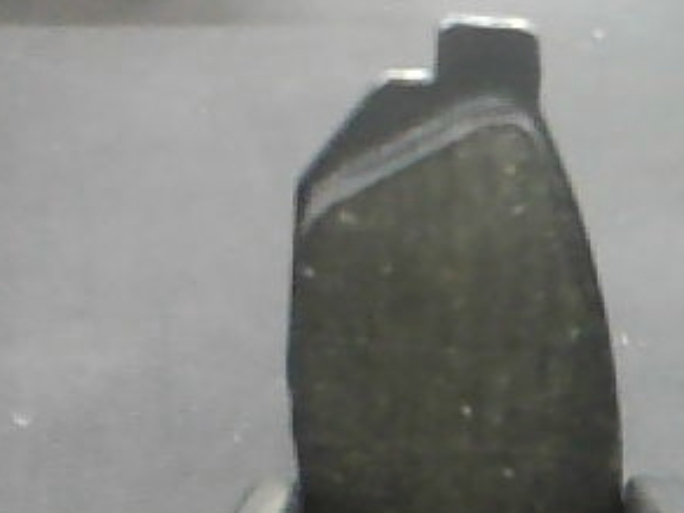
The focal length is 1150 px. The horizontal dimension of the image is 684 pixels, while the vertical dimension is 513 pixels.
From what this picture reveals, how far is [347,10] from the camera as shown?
36.37 inches

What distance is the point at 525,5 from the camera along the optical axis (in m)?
0.958

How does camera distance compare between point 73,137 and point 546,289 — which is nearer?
point 546,289

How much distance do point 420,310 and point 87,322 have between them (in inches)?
18.04

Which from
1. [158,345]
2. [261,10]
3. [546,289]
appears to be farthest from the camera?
[261,10]

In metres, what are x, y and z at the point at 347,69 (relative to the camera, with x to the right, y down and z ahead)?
(0.004, -0.133, 0.827)

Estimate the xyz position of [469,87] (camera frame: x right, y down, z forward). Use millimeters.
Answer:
(13, -17, 116)

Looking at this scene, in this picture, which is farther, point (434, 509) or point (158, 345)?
point (158, 345)

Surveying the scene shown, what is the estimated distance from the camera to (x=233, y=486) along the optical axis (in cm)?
46.4

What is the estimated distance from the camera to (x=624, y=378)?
1.737ft

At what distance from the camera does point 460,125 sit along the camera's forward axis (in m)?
0.111

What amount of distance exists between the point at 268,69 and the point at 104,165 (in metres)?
0.175

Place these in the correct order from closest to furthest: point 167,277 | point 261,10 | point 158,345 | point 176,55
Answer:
point 158,345
point 167,277
point 176,55
point 261,10

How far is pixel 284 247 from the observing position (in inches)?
24.31

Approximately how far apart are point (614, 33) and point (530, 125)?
84.8 centimetres

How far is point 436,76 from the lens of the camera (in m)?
0.117

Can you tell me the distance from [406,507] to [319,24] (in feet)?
2.644

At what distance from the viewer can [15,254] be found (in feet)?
1.971

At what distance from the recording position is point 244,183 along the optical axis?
0.675 metres

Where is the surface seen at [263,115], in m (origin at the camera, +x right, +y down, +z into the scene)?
(-0.050, -0.090, 0.751)

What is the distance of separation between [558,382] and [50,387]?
428 millimetres

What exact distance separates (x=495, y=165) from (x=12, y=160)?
61.0cm

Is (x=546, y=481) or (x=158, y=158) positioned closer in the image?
(x=546, y=481)
